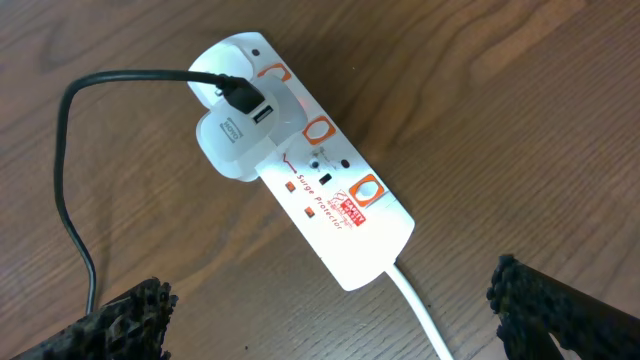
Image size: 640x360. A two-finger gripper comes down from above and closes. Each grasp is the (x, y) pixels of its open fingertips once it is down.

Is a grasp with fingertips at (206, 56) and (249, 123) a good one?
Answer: Yes

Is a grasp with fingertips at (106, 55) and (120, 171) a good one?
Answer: No

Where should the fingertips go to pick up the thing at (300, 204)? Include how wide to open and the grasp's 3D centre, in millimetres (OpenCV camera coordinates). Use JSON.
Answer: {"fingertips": [[188, 63], [206, 187]], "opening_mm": 70, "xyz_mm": [-63, -29, 171]}

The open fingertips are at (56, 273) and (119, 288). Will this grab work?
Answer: No

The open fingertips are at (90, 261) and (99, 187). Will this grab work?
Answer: No

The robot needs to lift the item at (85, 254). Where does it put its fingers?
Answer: [[79, 229], [111, 227]]

